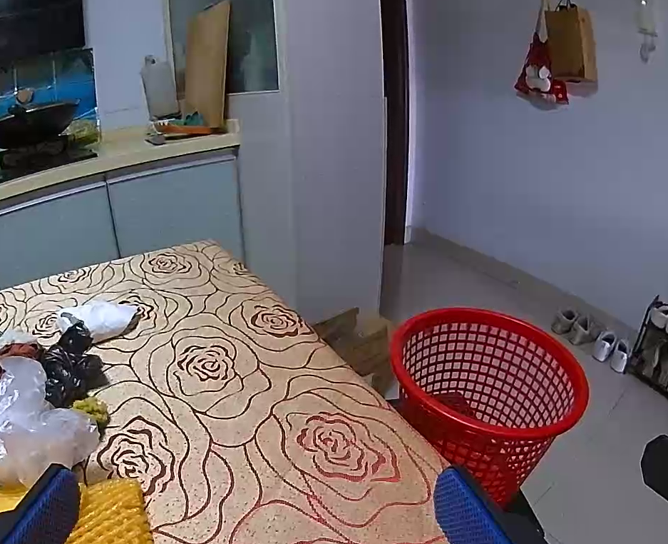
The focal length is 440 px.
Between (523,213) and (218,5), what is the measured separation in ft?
5.388

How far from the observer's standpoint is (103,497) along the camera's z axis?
202 mm

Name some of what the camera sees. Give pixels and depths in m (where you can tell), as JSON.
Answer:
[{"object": "white wad", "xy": [102, 317], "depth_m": 0.393}, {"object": "clear plastic bag", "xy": [13, 424]}, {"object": "yellow foam net", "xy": [105, 527]}, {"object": "rose-patterned table", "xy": [291, 517], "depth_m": 0.231}]

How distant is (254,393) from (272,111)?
0.856 m

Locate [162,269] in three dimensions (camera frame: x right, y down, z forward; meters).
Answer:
(-0.232, -0.008, 0.570)

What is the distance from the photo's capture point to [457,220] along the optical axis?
2.410 meters

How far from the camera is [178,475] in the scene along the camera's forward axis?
253 millimetres

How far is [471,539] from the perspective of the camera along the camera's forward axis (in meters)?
0.084

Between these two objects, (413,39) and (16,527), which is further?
(413,39)

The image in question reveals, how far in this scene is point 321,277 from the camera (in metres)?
1.213

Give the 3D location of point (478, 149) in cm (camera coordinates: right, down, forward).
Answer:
(76.4, -65.3, 216.6)

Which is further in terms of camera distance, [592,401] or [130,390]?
[592,401]

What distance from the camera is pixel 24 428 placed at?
0.603 ft

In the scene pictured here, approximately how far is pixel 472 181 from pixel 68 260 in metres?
1.955

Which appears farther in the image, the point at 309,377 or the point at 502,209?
the point at 502,209

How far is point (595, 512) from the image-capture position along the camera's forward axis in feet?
3.016

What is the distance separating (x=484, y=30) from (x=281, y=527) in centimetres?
230.0

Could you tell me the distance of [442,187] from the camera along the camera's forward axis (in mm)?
2430
